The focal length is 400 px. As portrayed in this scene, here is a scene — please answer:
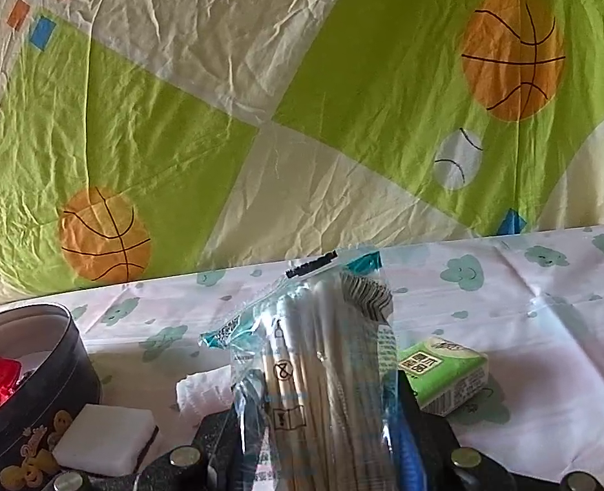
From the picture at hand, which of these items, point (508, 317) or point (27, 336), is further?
point (27, 336)

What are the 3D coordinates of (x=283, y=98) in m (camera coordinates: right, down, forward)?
(-0.021, -0.159, 0.411)

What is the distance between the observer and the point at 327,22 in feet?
1.212

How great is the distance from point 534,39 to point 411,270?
0.308 metres

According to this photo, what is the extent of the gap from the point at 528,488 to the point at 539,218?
448 millimetres

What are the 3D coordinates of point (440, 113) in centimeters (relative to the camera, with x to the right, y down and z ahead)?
(15.3, -15.0, 40.9)

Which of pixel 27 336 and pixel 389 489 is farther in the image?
pixel 27 336

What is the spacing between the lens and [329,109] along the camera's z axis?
1.382ft

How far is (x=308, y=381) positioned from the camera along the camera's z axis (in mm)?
98

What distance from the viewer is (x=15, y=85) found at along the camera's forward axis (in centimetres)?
40.5

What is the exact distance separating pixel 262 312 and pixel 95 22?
0.459m

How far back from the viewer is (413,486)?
7.3 cm

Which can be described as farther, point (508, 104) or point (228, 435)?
point (508, 104)

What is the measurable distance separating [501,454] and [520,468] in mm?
14

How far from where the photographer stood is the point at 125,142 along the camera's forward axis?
430mm

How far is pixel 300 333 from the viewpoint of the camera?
0.105 meters

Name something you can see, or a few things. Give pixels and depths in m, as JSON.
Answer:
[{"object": "white sponge block", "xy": [104, 438], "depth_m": 0.200}]

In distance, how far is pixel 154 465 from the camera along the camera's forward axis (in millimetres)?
71
